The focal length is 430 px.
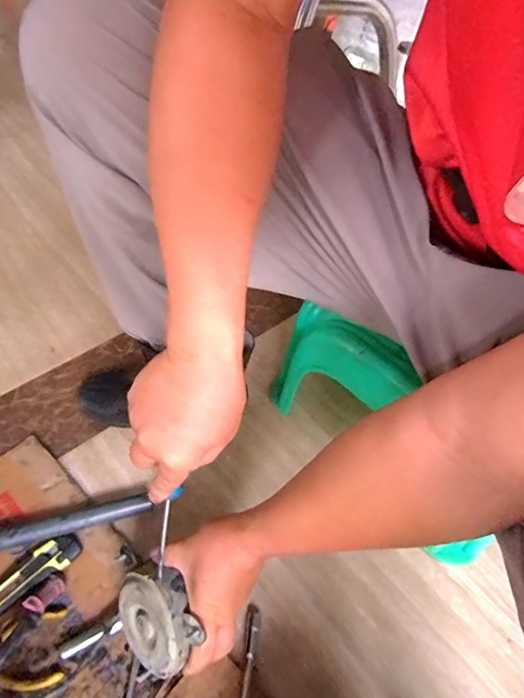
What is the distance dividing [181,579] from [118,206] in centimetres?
36.4

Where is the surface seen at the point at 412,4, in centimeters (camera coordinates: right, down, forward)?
(41.1, -94.2, 118.0)

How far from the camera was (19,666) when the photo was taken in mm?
461

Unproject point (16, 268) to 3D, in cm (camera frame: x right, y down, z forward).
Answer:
(-49.0, -16.0, 86.1)

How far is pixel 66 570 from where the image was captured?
516 mm

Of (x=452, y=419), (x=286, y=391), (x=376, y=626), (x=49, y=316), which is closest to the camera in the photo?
(x=452, y=419)

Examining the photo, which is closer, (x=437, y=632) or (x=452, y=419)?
(x=452, y=419)

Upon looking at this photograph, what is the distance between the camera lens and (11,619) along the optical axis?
47.0 cm

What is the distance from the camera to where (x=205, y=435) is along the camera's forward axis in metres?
0.317

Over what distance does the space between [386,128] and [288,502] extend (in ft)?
1.033

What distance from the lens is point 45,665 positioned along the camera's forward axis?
0.462m

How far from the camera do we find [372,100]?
1.175 ft

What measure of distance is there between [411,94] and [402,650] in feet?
1.873

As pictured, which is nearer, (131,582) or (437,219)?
(437,219)

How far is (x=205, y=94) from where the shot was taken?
261mm

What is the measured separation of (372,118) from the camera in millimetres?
354

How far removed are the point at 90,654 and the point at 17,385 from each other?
40.3 cm

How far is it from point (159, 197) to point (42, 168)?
1.028 m

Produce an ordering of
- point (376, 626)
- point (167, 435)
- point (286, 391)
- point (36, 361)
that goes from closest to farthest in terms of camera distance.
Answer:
point (167, 435) < point (376, 626) < point (286, 391) < point (36, 361)

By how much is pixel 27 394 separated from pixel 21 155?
800mm

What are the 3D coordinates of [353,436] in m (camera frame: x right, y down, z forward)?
(0.067, 0.064, 0.315)

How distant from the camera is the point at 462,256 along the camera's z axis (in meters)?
0.289

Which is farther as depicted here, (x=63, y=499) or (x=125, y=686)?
(x=63, y=499)
